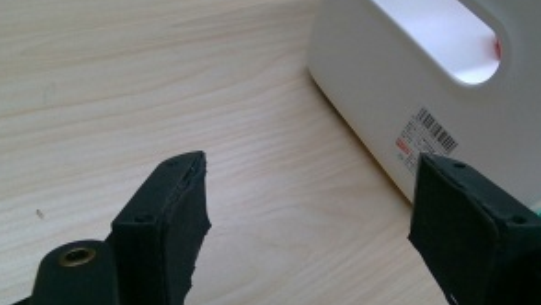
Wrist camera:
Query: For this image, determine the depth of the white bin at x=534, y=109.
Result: 146 mm
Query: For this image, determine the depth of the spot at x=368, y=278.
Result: 201 mm
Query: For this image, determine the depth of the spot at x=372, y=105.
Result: 222 mm
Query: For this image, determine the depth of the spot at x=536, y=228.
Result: 68 mm
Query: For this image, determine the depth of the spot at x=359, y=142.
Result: 256 mm
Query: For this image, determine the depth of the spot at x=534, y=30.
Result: 136 mm
